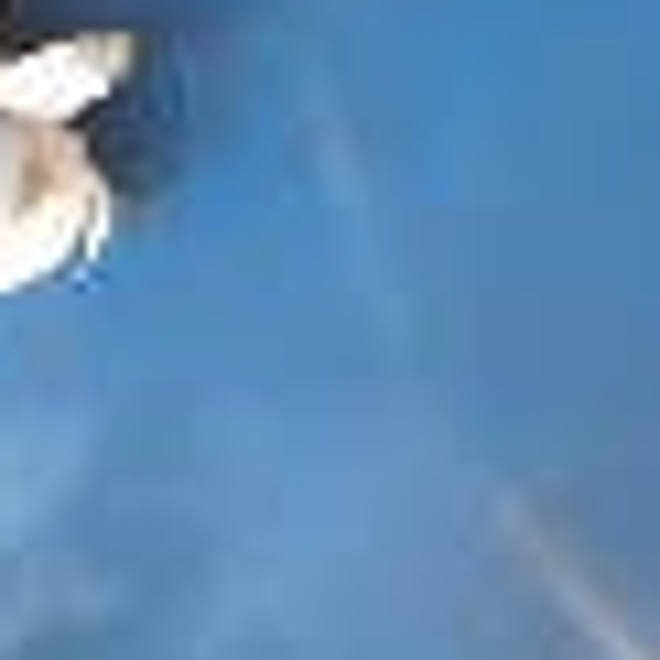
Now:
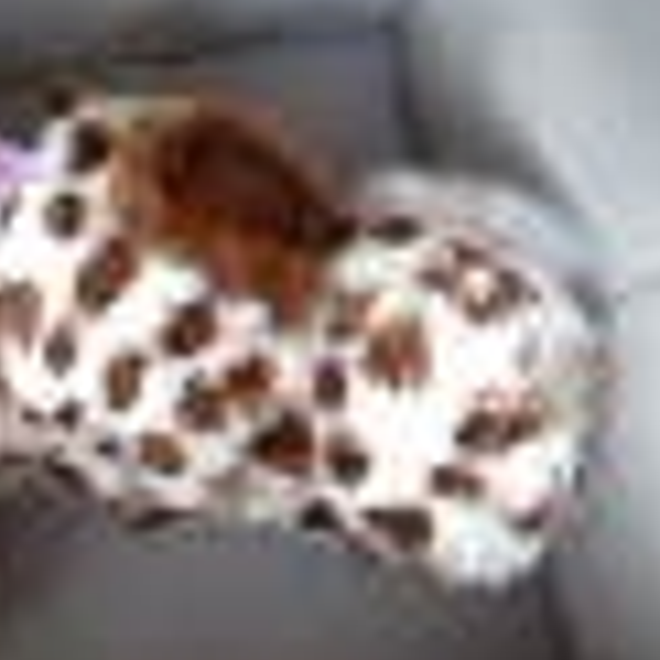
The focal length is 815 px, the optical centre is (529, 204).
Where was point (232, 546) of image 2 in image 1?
out of view
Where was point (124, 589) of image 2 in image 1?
out of view
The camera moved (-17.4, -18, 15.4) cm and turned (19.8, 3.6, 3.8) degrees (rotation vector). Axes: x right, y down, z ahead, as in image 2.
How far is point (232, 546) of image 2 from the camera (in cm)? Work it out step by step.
In image 1: out of view, so can't triangulate
Estimated depth ≈ 19.6 cm
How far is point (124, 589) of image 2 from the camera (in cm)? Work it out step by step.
In image 1: out of view, so can't triangulate
Estimated depth ≈ 18.2 cm
